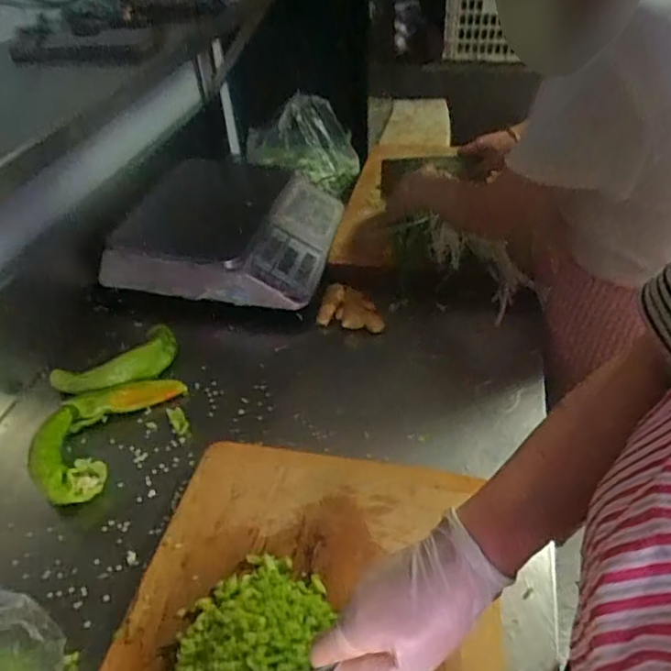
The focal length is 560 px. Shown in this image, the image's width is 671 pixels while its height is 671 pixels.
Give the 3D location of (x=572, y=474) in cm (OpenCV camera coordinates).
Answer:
(16.2, 9.5, 38.6)

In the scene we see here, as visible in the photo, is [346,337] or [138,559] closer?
[138,559]

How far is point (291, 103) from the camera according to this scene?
1.053 meters

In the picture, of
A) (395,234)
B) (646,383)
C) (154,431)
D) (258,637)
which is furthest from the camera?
(395,234)

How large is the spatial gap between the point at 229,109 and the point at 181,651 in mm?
855

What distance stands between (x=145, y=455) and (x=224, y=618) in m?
0.278

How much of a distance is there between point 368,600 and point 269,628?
155 mm

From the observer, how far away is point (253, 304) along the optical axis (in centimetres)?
88.2

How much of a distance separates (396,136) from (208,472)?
1.185m

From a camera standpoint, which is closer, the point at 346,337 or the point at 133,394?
the point at 133,394

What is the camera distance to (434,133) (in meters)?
1.606

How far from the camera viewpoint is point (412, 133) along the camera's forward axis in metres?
1.569

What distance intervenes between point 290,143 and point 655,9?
0.669 m

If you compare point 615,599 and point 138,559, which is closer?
point 615,599

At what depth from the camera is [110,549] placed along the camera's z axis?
2.056 ft

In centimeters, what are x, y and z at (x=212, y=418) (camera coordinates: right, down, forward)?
(-16.5, 11.1, 75.4)

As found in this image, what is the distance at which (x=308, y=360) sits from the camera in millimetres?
868

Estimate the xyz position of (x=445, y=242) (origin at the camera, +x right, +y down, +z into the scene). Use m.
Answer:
(0.175, -0.148, 0.896)

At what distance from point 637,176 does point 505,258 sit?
0.250 metres

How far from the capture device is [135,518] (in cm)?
65.4

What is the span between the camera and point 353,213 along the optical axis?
3.429 ft

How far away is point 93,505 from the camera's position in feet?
2.197

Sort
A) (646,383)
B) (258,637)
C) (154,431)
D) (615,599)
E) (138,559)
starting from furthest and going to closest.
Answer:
1. (154,431)
2. (138,559)
3. (258,637)
4. (646,383)
5. (615,599)
